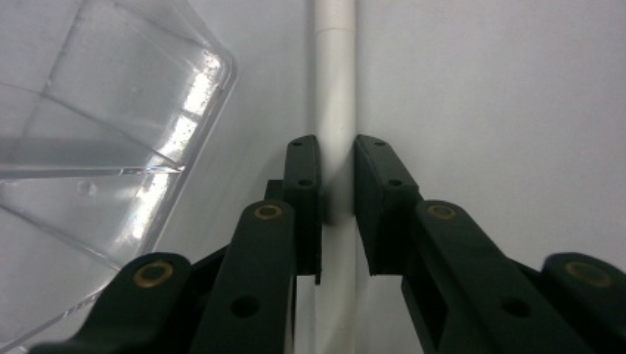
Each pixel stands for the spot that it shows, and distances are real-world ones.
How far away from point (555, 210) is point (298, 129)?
3.62 inches

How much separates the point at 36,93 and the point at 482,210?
0.163m

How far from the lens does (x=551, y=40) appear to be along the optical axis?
10.6 cm

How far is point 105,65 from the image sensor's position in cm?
11.3

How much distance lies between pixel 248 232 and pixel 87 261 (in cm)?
8.7

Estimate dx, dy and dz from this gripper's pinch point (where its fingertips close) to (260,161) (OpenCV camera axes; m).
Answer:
(-0.023, -0.001, 0.005)

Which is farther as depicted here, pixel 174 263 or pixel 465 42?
pixel 465 42

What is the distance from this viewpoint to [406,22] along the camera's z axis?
10.8 cm

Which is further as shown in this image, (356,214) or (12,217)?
(12,217)

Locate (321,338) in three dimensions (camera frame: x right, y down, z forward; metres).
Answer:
(0.002, 0.049, 0.098)

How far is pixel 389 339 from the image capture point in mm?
113

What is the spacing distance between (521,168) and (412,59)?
5.2cm

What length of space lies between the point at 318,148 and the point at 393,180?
1.09 inches

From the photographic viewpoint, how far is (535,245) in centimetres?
10.9

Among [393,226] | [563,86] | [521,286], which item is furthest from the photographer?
[563,86]

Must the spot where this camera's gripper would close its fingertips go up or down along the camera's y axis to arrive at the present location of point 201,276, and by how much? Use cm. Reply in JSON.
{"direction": "down", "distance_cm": 2.6}

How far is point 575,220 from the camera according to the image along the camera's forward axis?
0.108 meters

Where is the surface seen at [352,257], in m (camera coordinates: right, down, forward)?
(0.012, 0.024, 0.097)

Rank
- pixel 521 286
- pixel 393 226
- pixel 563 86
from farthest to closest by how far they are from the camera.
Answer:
1. pixel 563 86
2. pixel 393 226
3. pixel 521 286

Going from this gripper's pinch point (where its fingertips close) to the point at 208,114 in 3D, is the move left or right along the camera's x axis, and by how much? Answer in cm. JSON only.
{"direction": "left", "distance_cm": 4.1}

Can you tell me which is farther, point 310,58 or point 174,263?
point 310,58

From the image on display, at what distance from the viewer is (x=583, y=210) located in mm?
108

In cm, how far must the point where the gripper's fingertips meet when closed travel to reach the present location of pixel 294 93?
2.7

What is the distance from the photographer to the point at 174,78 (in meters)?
0.112

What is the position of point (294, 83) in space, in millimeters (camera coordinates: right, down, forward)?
(-6, -32, 111)

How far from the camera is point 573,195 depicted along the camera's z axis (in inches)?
4.24

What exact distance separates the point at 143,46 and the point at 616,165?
166 mm
